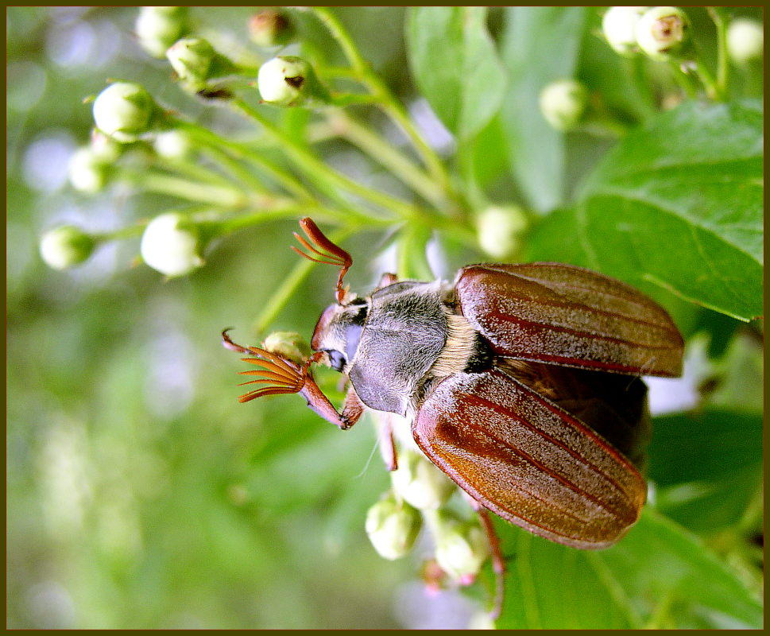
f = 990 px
From the camera, how far is the beetle? Report lengths in cm.
=> roughly 7.2 centimetres
The green leaf at [623, 583] — depth? Report lengths in cm.
=> roughly 8.5 centimetres
Distance, the green stem at [384, 95] to the beetle at [499, 382]? Report lengths in cm.
=> roughly 2.7 centimetres
what length is the beetle
Report lengths in cm.
=> roughly 3.2 centimetres
Report the depth value at the green stem at [384, 95]. Report lengths in cm.
=> roughly 8.3 centimetres
